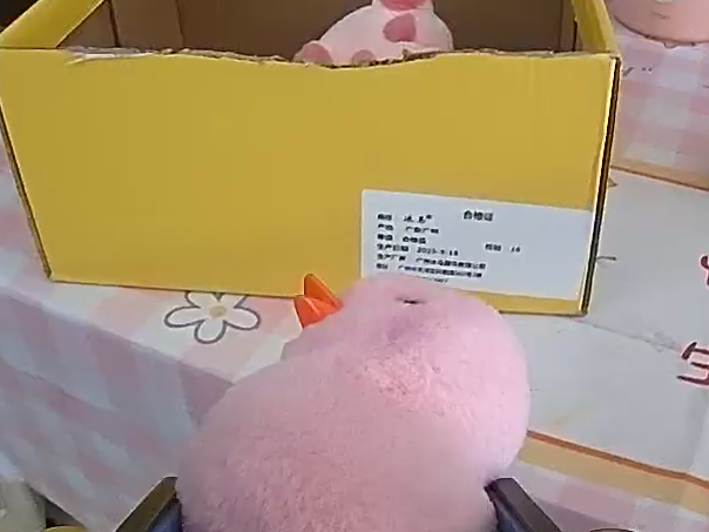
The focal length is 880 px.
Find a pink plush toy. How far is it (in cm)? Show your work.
Pixel: (366, 472)
Edge pixels: (178, 469), (488, 499)
Apparent span = √((488 − 178)² + (499 − 469)²) = 311 px
Real span ≈ 4.5 cm
Depth = focal length × real span / apparent span = 880 × 4.5 / 311 = 12.7 cm
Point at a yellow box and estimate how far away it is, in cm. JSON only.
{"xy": [308, 179], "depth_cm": 33.4}
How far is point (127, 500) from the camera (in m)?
0.46
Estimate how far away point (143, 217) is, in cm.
35.5
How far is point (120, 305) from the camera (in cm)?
37.9
